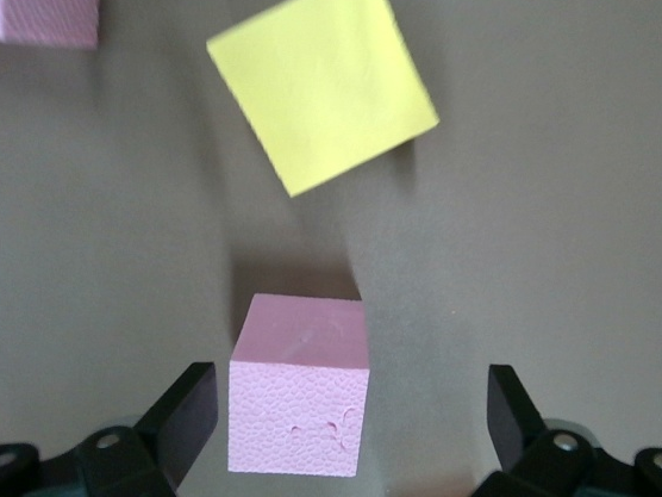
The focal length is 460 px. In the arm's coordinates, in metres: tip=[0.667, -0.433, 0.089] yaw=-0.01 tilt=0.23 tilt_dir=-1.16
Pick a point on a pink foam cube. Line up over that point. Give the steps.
Pink foam cube: pixel (300, 390)
Going straight down, the gripper lands at: (345, 279)
Error right in the image: about -0.022 m
Error up in the image: about -0.023 m
Image right, in the arm's axes = (cos(yaw), sin(yaw)) = (cos(-0.01), sin(-0.01)) = (1.000, -0.010)
Image up, in the arm's axes = (-sin(yaw), cos(yaw)) = (0.010, 1.000)
Move = error right * image right + error up * image up = -0.022 * (1.000, -0.010) + (-0.023) * (0.010, 1.000) = (-0.022, -0.023) m
Goal = tip + move = (0.667, -0.433) + (-0.022, -0.023) = (0.645, -0.456) m
Distance to move = sqrt((-0.022)^2 + (-0.023)^2) = 0.032 m
Lined up to begin with (within 0.02 m)? 0.032 >= 0.02, so no
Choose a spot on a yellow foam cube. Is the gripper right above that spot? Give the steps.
Yellow foam cube: pixel (320, 74)
Going straight down, the gripper lands at: (345, 279)
Error right in the image: about -0.005 m
Error up in the image: about 0.108 m
Image right, in the arm's axes = (cos(yaw), sin(yaw)) = (cos(-0.01), sin(-0.01)) = (1.000, -0.010)
Image up, in the arm's axes = (-sin(yaw), cos(yaw)) = (0.010, 1.000)
Move = error right * image right + error up * image up = -0.005 * (1.000, -0.010) + 0.108 * (0.010, 1.000) = (-0.004, 0.108) m
Goal = tip + move = (0.667, -0.433) + (-0.004, 0.108) = (0.663, -0.325) m
Distance to move = sqrt((-0.004)^2 + 0.108^2) = 0.108 m
Lined up (within 0.02 m)? 0.108 >= 0.02, so no
